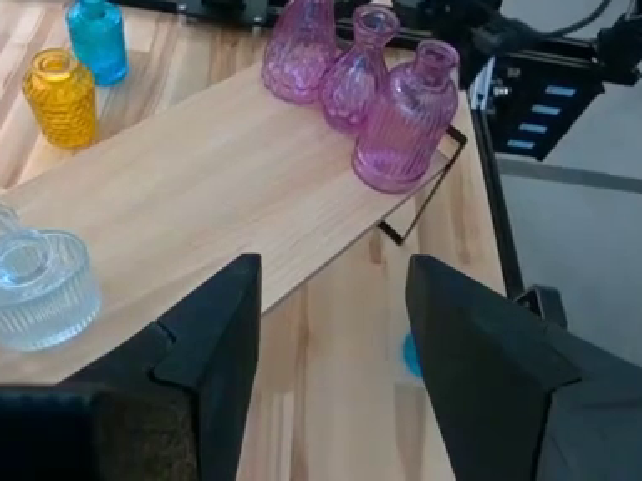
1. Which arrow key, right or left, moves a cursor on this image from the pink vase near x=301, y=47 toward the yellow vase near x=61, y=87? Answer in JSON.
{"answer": "left"}
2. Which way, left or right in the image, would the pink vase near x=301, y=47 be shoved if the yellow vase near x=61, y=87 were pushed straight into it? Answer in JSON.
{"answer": "right"}
